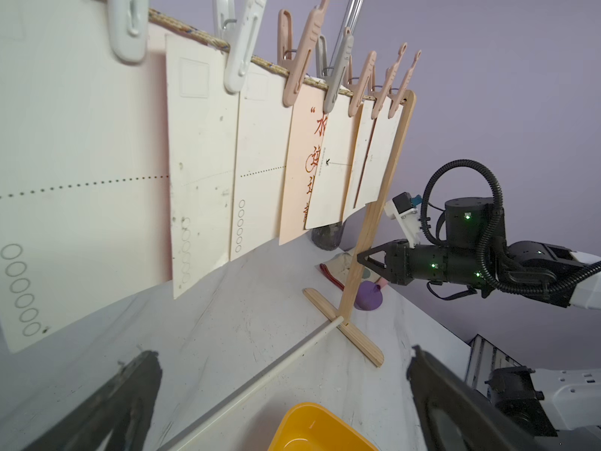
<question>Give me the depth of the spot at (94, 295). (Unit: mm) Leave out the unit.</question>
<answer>139</answer>
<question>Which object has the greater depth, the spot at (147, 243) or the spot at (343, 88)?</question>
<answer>spot at (343, 88)</answer>
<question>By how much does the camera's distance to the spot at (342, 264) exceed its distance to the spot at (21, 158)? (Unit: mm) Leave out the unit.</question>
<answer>686</answer>
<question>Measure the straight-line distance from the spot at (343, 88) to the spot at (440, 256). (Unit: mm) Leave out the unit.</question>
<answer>278</answer>
